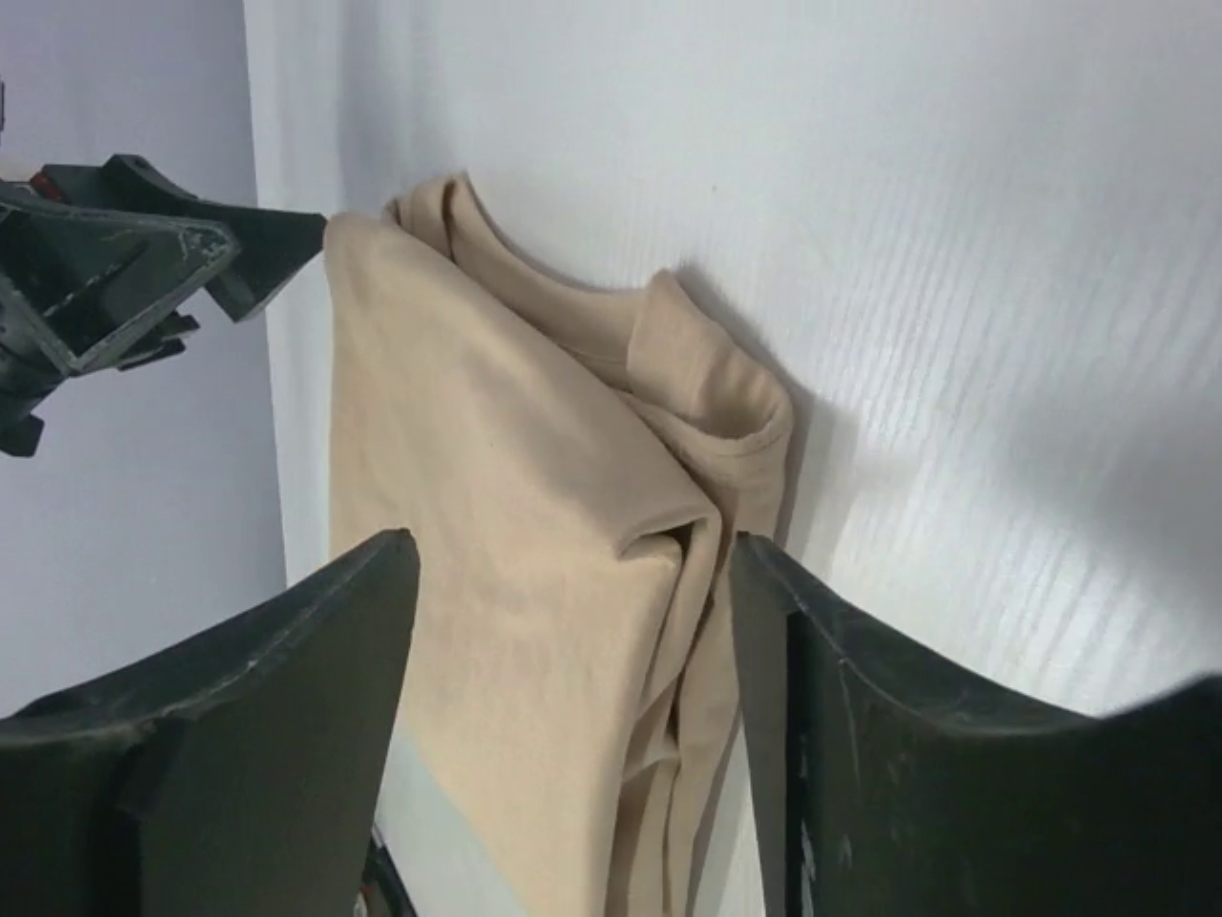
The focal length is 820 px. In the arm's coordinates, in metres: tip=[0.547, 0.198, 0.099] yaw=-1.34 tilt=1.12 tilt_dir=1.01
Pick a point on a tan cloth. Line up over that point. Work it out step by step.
Tan cloth: pixel (560, 421)
Spot straight below the gripper: (840, 495)
Error right in the picture ≈ -0.081 m
Error up in the picture ≈ 0.011 m
Picture right, in the arm's axes = (cos(yaw), sin(yaw)) = (cos(-1.34), sin(-1.34)) = (0.229, -0.973)
Picture up, in the arm's axes = (-sin(yaw), cos(yaw)) = (0.973, 0.229)
Move = error right × picture right + error up × picture up = -0.081 × (0.229, -0.973) + 0.011 × (0.973, 0.229) = (-0.008, 0.081) m
Goal = tip + move = (0.547, 0.198) + (-0.008, 0.081) = (0.539, 0.279) m
Distance to move = √((-0.008)² + 0.081²) = 0.081 m
Lined up before moving (within 0.02 m)? 0.081 ≥ 0.02, so no
